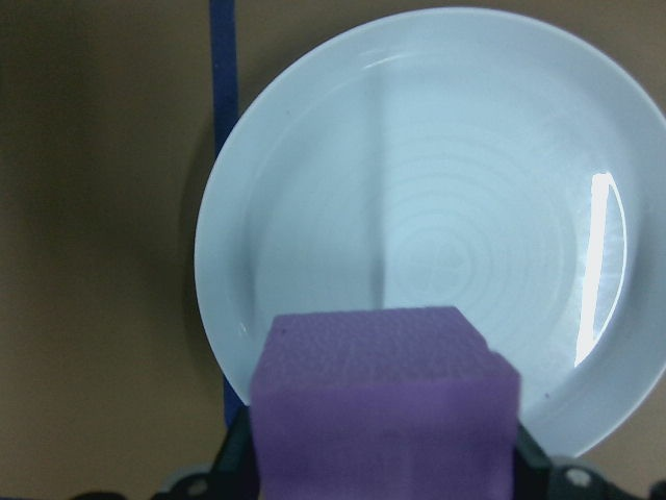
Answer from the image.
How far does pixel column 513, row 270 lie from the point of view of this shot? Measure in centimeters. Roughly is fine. About 22 centimeters.
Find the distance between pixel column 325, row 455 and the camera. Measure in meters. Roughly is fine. About 0.13 meters.
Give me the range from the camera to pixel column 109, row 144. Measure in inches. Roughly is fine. About 9 inches.
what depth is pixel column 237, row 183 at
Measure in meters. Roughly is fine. About 0.21 meters.
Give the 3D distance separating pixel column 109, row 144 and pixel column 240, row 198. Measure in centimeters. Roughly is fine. About 7 centimeters.
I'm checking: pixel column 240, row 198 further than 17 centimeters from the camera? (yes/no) Yes.
